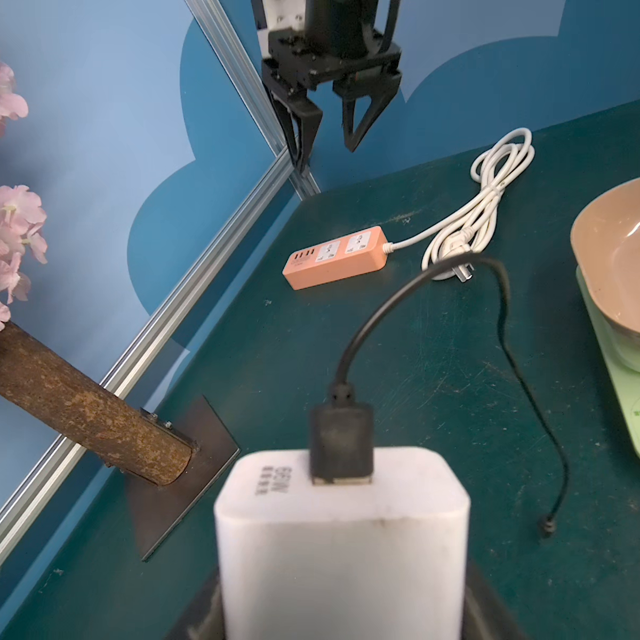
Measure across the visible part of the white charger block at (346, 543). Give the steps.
Real size ≈ 4.6 cm
Opposite edges: (216, 543), (467, 543)
Size in pixels = 467 - 216 = 251 px
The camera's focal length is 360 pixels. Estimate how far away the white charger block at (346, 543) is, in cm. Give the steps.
Distance = focal length * real size / size in pixels = 360 * 4.6 / 251 = 6.6 cm
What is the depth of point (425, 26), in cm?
47.5
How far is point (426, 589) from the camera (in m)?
0.07
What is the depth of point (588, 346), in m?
0.28
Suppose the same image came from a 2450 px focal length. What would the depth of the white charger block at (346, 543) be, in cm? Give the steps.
Distance = focal length * real size / size in pixels = 2450 * 4.6 / 251 = 44.9 cm
